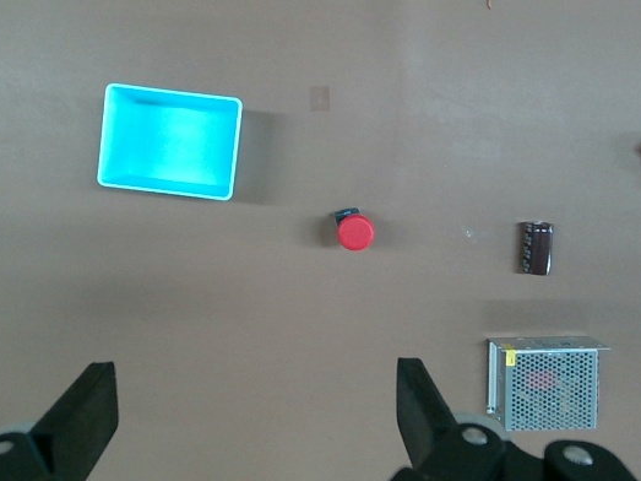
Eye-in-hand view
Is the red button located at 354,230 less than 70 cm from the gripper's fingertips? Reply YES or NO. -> YES.
